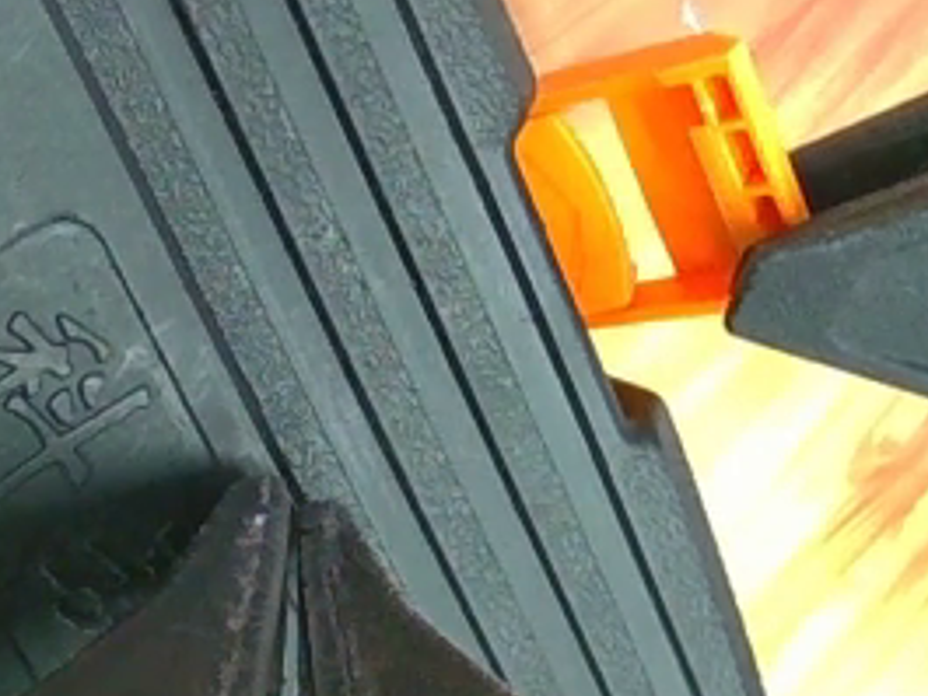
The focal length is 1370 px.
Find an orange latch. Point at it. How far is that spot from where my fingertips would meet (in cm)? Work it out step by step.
Where the fingertips would meet: at (280, 518), depth ~ 14.9 cm
Orange latch: at (691, 106), depth ~ 16.9 cm
Forward = object depth - fingertip depth = 16.9 - 14.9 = 2.0 cm
Right of the fingertips ~ 5.1 cm
Down from the fingertips ~ -4.8 cm
Distance = sqrt(forward**2 + right**2 + down**2) = sqrt(2.0**2 + 5.1**2 + (-4.8)**2) = 7.3 cm
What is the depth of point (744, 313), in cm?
17.0
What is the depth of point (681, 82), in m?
0.168
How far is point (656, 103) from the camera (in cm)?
17.1
